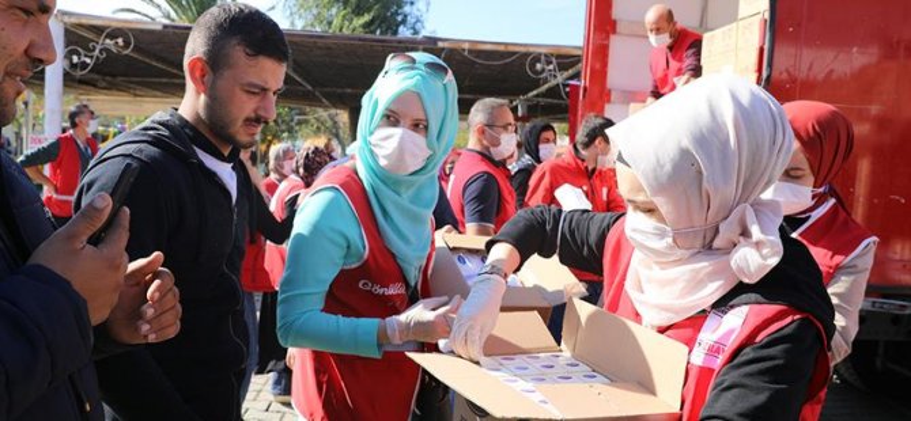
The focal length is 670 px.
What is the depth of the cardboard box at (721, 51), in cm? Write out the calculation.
Endpoints: (727, 24), (726, 72)
Actual size ≈ 27.9 cm
Size in the image = √((727 - 726)² + (72 - 24)²) = 48 px
Distance = focal length · actual size / size in the image = 670 · 27.9 / 48 = 389.4 cm
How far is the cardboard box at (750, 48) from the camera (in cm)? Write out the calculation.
Endpoints: (759, 13), (754, 81)
Actual size ≈ 36.7 cm
Size in the image = √((759 - 754)² + (81 - 13)²) = 68 px
Distance = focal length · actual size / size in the image = 670 · 36.7 / 68 = 361.6 cm
